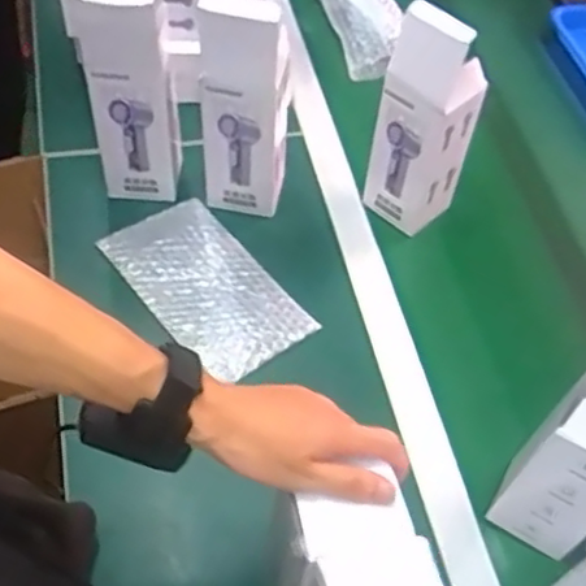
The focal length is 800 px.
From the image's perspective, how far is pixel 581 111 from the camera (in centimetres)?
106.5

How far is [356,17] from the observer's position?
1.060 meters

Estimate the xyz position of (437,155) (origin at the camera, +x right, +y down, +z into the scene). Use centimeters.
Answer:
(14.3, -13.5, 80.6)

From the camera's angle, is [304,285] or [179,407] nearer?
[179,407]

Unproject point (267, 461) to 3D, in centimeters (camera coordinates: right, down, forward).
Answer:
(-1.6, 10.2, 48.0)

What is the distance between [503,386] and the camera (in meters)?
0.797

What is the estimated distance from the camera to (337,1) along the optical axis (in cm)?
111.3

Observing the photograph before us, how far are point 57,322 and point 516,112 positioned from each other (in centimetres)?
80.7

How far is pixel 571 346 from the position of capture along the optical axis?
80.9cm

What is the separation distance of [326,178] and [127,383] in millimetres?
550

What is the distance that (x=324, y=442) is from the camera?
49.4 centimetres

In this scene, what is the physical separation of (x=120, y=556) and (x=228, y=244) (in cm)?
33.0

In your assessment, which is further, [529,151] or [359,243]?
[529,151]

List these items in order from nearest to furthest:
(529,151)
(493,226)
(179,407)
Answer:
(179,407) < (493,226) < (529,151)

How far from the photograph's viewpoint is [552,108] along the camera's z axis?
1.072 metres

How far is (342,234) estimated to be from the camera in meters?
0.875

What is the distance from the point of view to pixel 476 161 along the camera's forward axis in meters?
0.977

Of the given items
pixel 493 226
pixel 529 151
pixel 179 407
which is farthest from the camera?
pixel 529 151

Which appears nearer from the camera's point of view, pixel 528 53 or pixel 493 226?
pixel 493 226

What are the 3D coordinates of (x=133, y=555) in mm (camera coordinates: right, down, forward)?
(-142, 233, 698)

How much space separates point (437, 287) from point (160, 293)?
0.295 meters

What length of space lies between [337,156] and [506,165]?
0.204 metres

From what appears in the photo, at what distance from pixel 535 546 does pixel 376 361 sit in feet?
0.729
